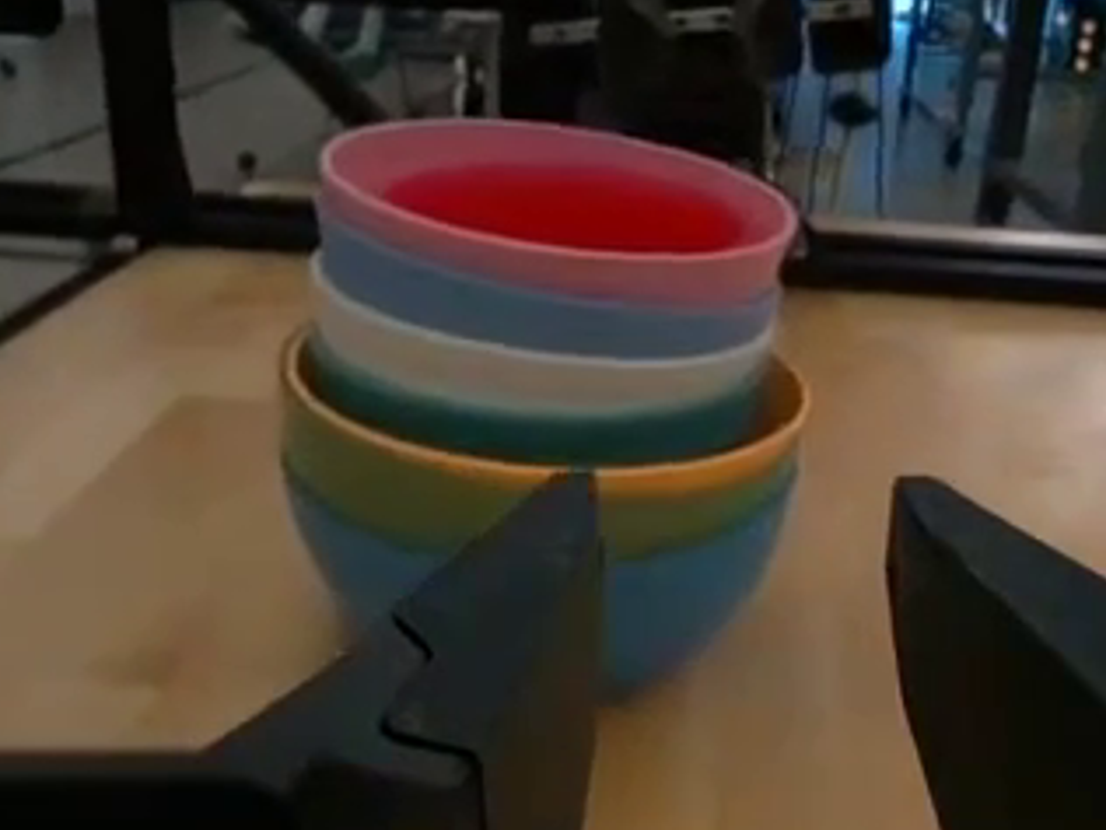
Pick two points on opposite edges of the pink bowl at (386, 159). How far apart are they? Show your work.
Real size ~ 14.8 cm
Edge pixels: (324, 166), (786, 250)
Apparent size = sqrt((786 - 324)**2 + (250 - 166)**2) = 470 px
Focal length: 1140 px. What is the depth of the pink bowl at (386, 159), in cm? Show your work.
Depth = focal length * real size / apparent size = 1140 * 14.8 / 470 = 35.9 cm
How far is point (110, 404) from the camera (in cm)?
54.8
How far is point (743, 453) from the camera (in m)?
0.325
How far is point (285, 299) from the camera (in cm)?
69.3
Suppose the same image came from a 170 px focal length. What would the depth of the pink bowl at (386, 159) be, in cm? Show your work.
Depth = focal length * real size / apparent size = 170 * 14.8 / 470 = 5.4 cm
